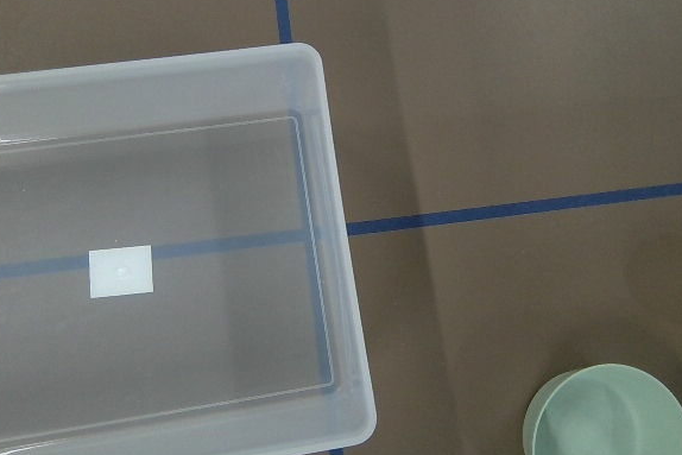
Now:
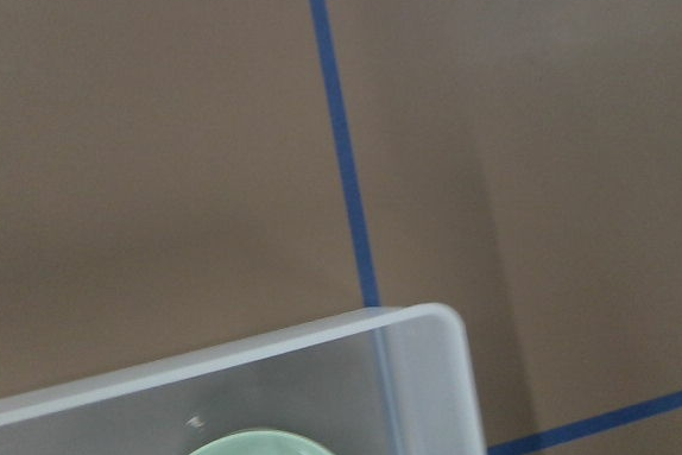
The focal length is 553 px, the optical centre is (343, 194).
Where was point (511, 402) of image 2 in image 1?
[401, 189]
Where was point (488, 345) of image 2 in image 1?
[388, 148]
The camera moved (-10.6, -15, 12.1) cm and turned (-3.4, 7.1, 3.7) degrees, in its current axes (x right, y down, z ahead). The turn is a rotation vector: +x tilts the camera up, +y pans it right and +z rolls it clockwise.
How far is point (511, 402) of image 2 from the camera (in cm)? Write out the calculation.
Same point in image 1: (401, 189)
Lens distortion: small
With the camera's turn undone = (401, 189) rotated by (3.4, -7.1, -3.7) degrees = (331, 155)
Shift in y = 155 − 402 = -247 px
Pixels from centre = 155 − 194 = -39 px
Depth = (focal length × move down − pixels from centre × move ahead) / shift = (553 × (-15) − (-39) × 12.1) / (-247) = (-8295 − (-471.9)) / (-247) = -7823.1 / (-247) = 31.7 cm
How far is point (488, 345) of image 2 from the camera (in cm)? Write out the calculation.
Same point in image 1: (388, 148)
Lens distortion: small
With the camera's turn undone = (388, 148) rotated by (3.4, -7.1, -3.7) degrees = (315, 114)
Shift in y = 114 − 345 = -231 px
Pixels from centre = 114 − 194 = -80 px
Depth = (focal length × move down − pixels from centre × move ahead) / shift = (553 × (-15) − (-80) × 12.1) / (-231) = (-8295 − (-968)) / (-231) = -7327 / (-231) = 31.7 cm
